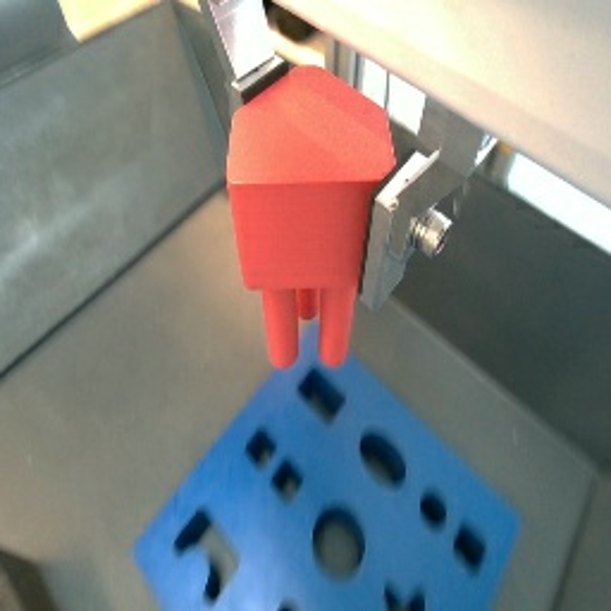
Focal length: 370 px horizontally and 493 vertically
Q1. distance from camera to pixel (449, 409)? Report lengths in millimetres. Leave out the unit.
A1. 409

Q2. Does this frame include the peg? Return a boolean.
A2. True

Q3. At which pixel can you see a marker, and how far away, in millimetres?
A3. Not in this picture

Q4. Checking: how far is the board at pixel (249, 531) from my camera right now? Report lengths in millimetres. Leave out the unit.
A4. 309

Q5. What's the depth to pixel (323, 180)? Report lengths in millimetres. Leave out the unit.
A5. 111

